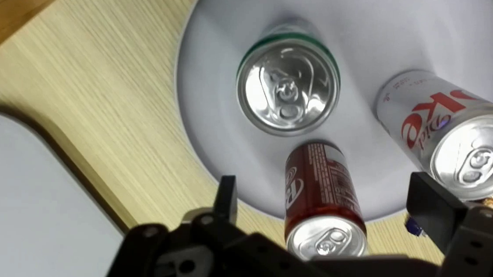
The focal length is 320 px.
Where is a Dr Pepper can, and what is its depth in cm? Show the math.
Location: (321, 184)
Edge pixels: (285, 202), (356, 197)
Apparent span = √((356 - 285)² + (202 - 197)²) = 71 px
Physical span ≈ 5.1 cm
Depth = focal length × physical span / apparent span = 320 × 5.1 / 71 = 23.0 cm
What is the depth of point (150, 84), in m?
0.282
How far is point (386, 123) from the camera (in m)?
0.247
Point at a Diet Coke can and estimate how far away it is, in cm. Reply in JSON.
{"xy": [435, 115], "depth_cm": 18.6}
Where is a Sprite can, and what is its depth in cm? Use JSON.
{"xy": [287, 85], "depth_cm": 17.4}
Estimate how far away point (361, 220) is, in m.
0.216
